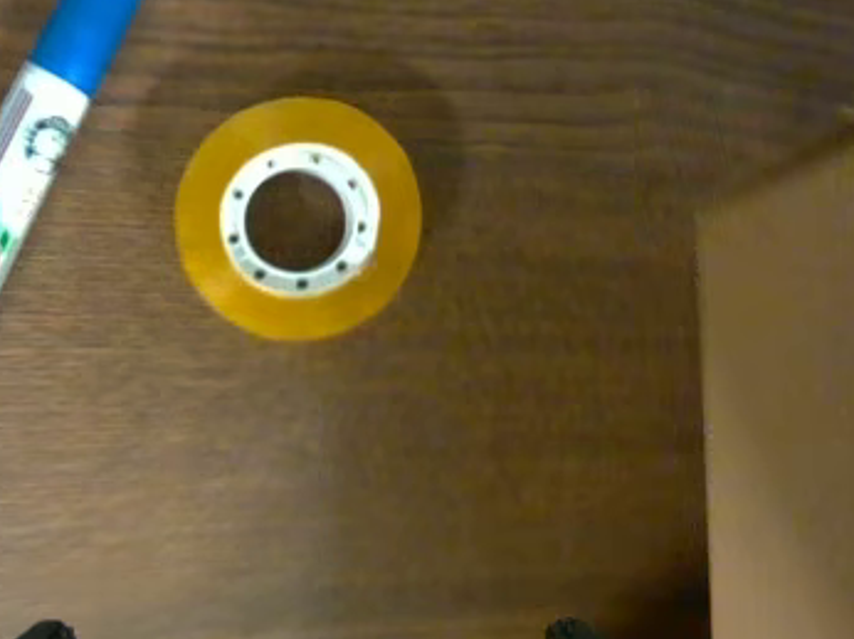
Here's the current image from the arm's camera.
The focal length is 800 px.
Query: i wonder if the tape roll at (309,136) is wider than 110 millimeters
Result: no
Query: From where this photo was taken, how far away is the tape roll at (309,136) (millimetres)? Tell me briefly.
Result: About 182 millimeters.
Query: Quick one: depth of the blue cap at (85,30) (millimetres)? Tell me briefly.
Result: It's roughly 176 millimeters from the lens.
